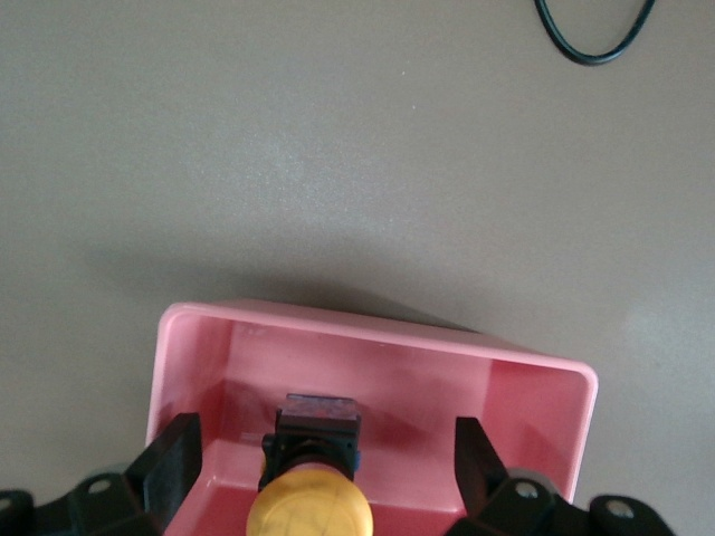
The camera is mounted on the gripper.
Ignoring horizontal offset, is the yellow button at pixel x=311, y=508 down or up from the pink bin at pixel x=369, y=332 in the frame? down
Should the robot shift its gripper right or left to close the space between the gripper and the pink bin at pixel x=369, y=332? right
